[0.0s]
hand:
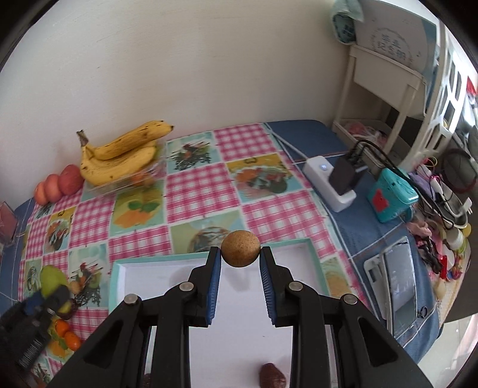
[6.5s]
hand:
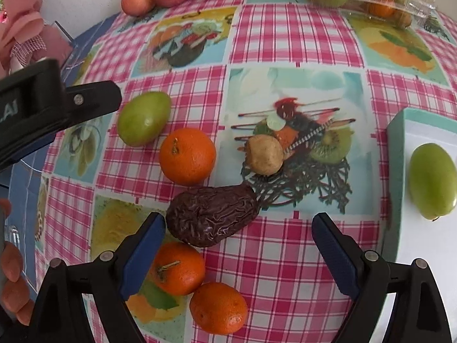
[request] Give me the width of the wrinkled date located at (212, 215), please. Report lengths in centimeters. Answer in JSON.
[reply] {"answer_cm": 3.4}
